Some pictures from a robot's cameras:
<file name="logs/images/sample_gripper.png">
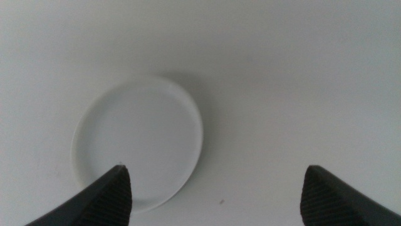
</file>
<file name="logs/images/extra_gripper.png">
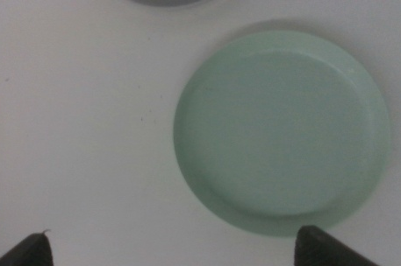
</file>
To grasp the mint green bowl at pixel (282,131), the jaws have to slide right.
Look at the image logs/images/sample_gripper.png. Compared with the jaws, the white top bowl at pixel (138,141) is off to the left.
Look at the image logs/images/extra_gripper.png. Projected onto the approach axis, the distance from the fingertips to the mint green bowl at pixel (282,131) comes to 10.0 inches.
